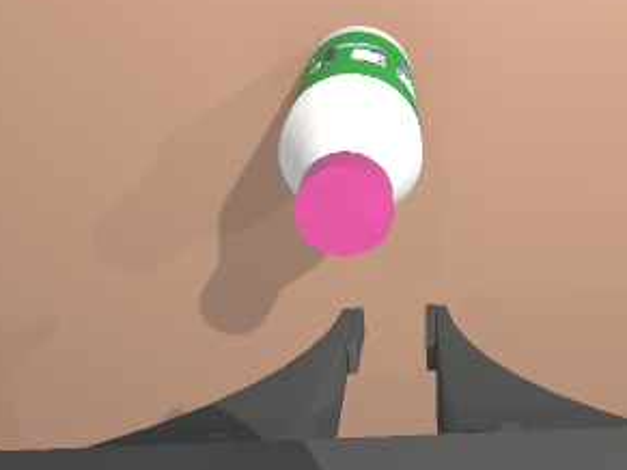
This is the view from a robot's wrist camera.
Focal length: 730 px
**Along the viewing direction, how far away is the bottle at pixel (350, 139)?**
23.7 centimeters

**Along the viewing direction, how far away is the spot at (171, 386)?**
46.4 centimeters

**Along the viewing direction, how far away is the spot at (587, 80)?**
35.8 centimeters

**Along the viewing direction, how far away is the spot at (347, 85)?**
25.7 centimeters

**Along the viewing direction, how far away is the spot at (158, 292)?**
43.5 centimeters

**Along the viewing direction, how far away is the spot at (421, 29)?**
35.5 centimeters

